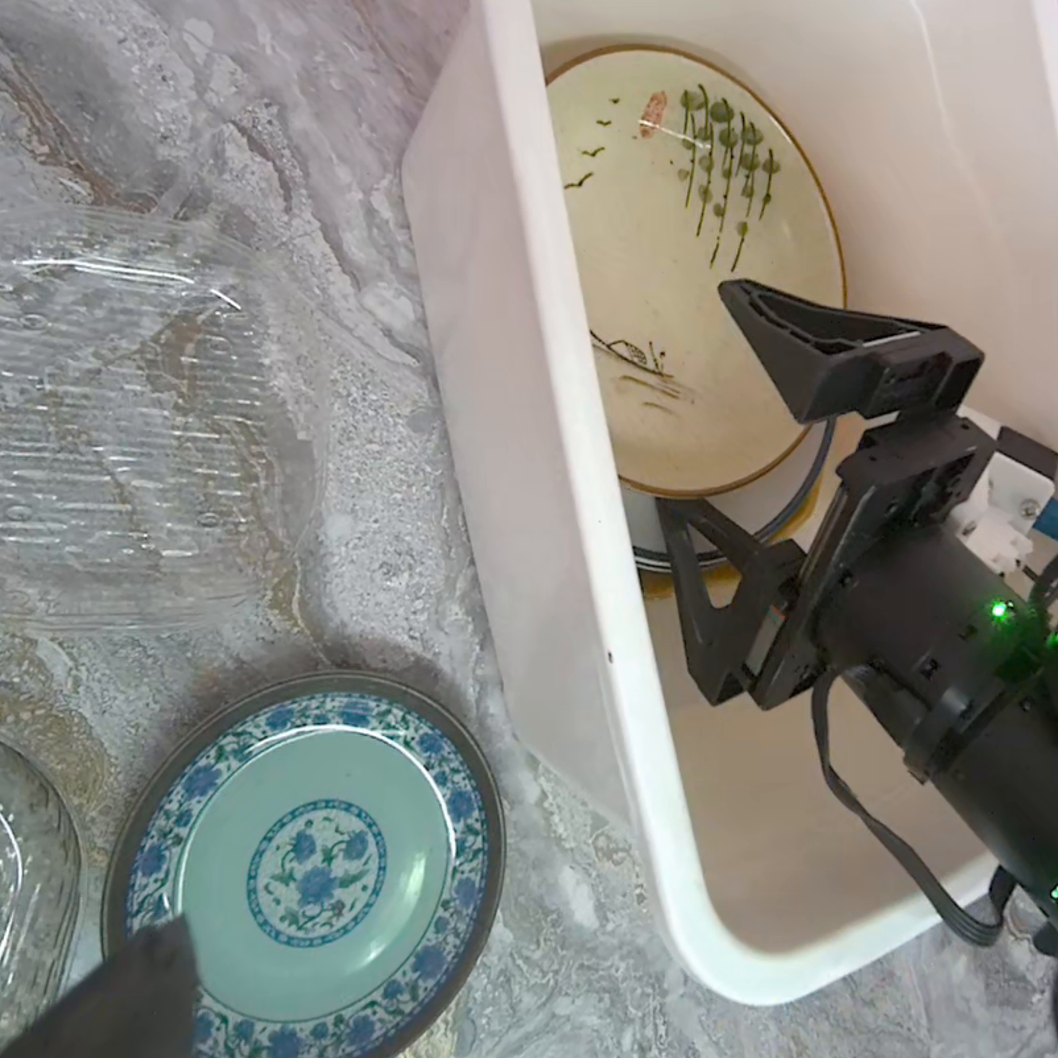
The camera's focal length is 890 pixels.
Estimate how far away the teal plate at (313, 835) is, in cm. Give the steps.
Physical size: about 14.9 cm
Edge pixels: (209, 723), (416, 1034)
Apparent size = sqrt((416 - 209)^2 + (1034 - 723)^2) = 374 px
Distance = focal length * physical size / apparent size = 890 * 14.9 / 374 = 35.5 cm
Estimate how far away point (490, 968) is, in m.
0.398
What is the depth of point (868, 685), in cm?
26.7
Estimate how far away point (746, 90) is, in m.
0.395
